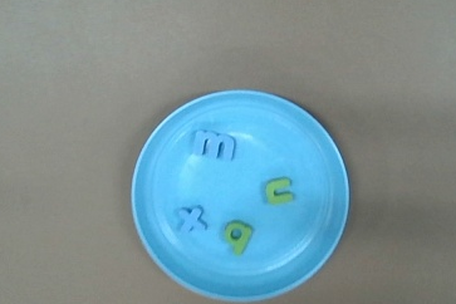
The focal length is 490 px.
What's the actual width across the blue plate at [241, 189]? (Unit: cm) 19.9 cm.
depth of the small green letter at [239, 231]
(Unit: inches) 18.8 in.
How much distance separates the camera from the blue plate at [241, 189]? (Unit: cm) 47.0 cm.
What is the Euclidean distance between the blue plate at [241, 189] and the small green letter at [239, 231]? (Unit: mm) 43 mm.
